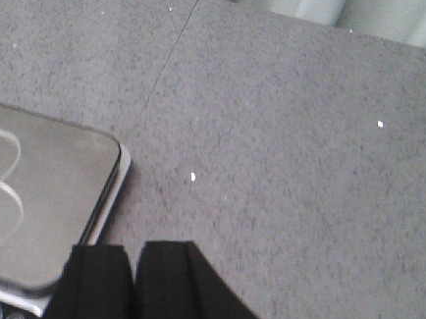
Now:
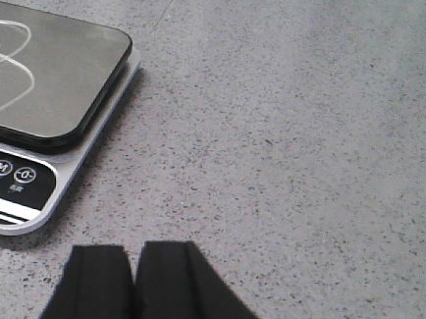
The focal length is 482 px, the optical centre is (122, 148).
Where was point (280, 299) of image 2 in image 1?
out of view
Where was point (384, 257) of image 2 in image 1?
out of view
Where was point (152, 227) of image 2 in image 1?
out of view
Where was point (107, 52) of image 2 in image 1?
[96, 166]
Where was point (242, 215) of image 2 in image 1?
out of view
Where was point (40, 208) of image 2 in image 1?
out of view
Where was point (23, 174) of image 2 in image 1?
out of view
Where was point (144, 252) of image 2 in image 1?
on the gripper
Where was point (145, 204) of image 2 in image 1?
out of view
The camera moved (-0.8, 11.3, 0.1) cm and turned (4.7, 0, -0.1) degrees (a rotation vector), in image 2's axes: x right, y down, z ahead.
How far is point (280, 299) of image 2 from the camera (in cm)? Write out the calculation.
Match in image 1: out of view, so can't triangulate
Depth ≈ 25.3 cm
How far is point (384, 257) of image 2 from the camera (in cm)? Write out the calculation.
Match in image 1: out of view, so can't triangulate
Depth ≈ 28.0 cm
